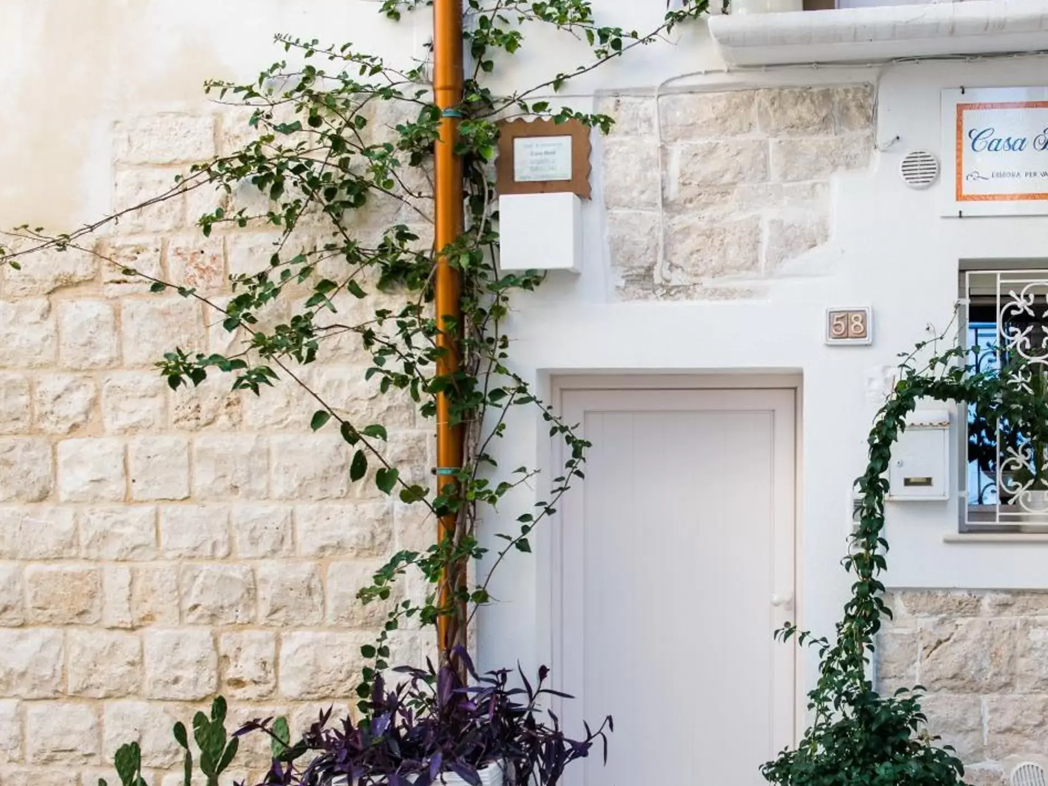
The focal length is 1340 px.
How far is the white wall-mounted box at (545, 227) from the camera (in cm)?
459.0
